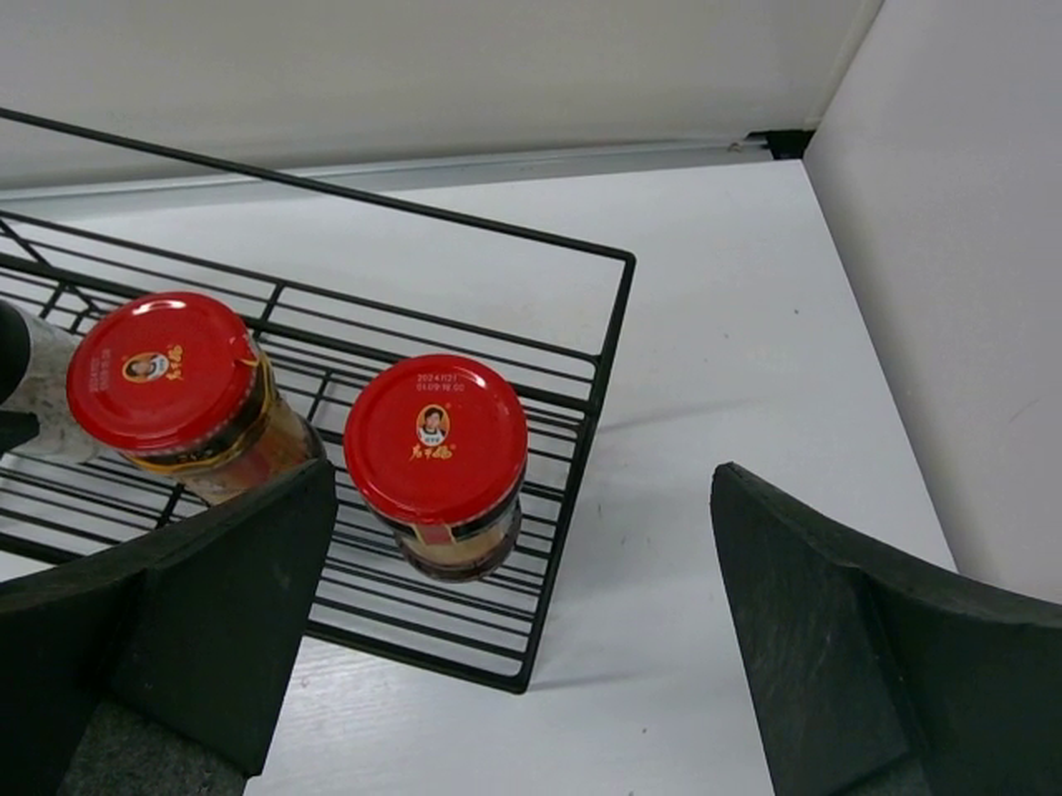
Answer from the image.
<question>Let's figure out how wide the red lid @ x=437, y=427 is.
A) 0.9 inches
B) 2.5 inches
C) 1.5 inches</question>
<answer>B</answer>
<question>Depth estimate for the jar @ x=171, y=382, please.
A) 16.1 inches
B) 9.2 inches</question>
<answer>B</answer>
